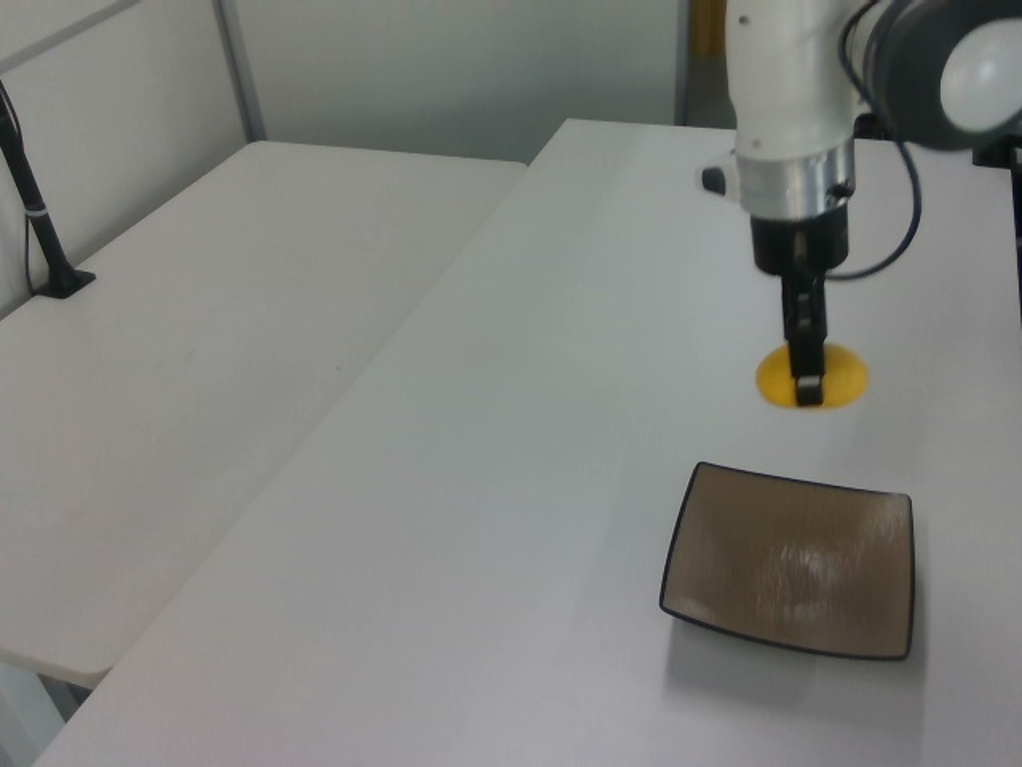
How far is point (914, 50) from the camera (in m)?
0.621
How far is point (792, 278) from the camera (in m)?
0.782
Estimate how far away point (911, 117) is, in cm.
64.1
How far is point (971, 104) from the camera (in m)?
0.619
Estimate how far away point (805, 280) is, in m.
0.780
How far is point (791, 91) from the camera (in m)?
0.695
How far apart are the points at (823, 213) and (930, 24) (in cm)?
18.6
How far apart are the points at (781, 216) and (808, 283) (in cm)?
6.0
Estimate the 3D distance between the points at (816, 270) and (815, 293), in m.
0.019
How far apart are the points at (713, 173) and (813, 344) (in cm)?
16.3
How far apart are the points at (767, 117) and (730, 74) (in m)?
0.044
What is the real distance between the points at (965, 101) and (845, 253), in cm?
18.3
